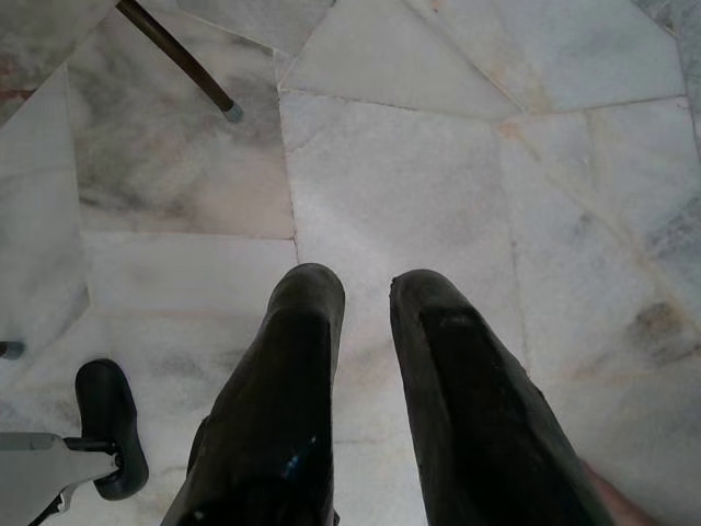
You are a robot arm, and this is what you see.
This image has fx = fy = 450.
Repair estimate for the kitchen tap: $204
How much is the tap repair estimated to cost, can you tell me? $204
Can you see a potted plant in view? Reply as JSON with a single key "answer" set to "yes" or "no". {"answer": "no"}
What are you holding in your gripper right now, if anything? Nothing
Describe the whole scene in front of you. I'm looking down at a floor of pale, irregularly cut stone slabs with grey and tan veining, with two dark gripper fingers reaching in from the bottom. A thin brown rod with a grey tip comes in from the top left. At the lower left there is a rounded black piece joined to a light grey part.
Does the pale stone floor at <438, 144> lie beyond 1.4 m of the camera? Nope
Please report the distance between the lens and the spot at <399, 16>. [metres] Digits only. 0.668
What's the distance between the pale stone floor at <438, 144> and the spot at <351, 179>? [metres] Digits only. 0.143
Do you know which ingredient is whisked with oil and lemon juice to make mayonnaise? Egg yolk
